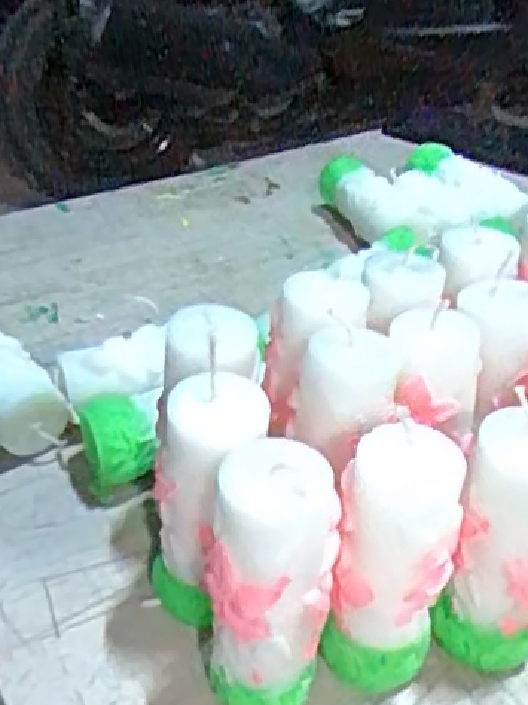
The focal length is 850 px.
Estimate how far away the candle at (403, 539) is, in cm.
30.7
